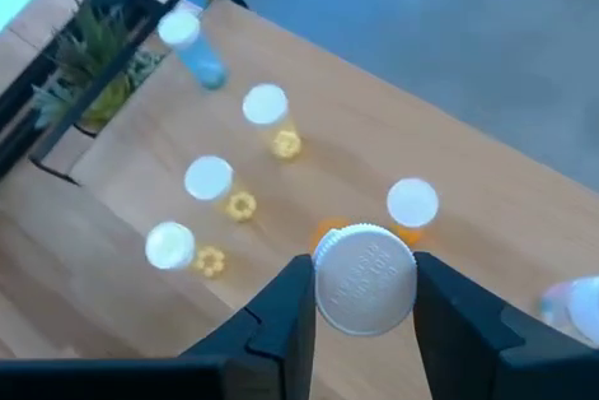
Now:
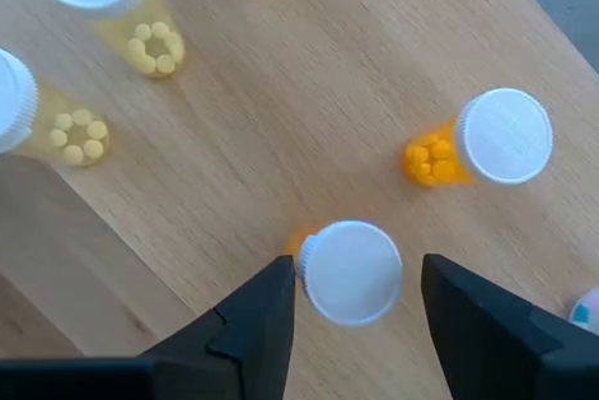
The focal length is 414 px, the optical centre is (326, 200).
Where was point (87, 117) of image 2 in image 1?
[212, 251]
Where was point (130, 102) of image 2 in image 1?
[233, 237]
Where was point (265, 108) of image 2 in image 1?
[304, 223]
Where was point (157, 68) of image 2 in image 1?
[243, 215]
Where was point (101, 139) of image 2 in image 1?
[221, 260]
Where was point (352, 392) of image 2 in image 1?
[394, 391]
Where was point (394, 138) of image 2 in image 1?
[384, 220]
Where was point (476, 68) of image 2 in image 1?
[425, 166]
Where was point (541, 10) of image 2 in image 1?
[458, 121]
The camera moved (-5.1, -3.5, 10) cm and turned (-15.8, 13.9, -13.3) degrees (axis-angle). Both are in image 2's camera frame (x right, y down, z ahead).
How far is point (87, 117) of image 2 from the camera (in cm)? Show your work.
In image 1: (212, 251)
Lens distortion: small
With the camera's turn undone = (212, 251) rotated by (15.8, -13.9, 13.3) degrees = (95, 92)
Shift in y = 92 - 117 = -25 px
Pixels from centre = 92 - 200 = -108 px
Depth = (focal length * move down - pixels from centre * move ahead) / shift = (414 * (-3.5) - (-108) * 10) / (-25) = (-1449 - (-1080)) / (-25) = -369 / (-25) = 14.8 cm
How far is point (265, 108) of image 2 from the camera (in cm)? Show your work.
In image 1: (304, 223)
Lens distortion: small
With the camera's turn undone = (304, 223) rotated by (15.8, -13.9, 13.3) degrees = (207, 88)
Shift in x = 207 - 265 = -58 px
Pixels from centre = 207 - 326 = -119 px
Depth = (focal length * move right - pixels from centre * move ahead) / shift = (414 * (-5.1) - (-119) * 10) / (-58) = (-2111.4 - (-1190)) / (-58) = -921.4 / (-58) = 15.9 cm
